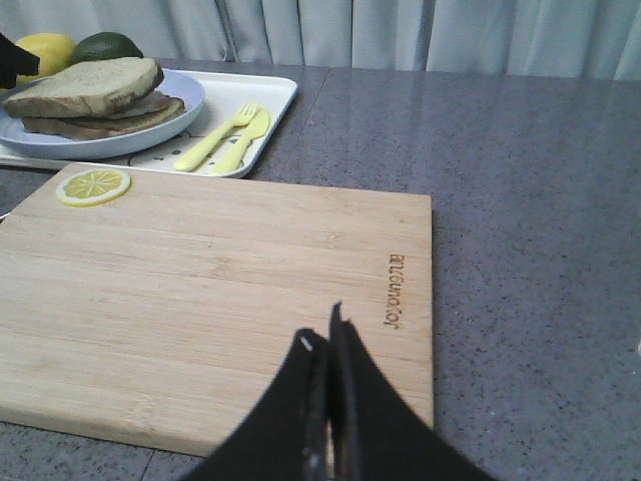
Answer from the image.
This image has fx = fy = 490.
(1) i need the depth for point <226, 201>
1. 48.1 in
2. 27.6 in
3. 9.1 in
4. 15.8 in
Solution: 4
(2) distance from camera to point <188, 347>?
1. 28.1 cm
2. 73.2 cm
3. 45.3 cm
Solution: 1
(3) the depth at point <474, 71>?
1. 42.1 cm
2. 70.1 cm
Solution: 2
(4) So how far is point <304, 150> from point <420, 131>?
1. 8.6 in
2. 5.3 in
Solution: 2
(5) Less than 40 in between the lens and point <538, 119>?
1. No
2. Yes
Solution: 2
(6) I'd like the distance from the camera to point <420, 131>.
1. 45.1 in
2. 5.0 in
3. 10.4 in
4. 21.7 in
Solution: 4
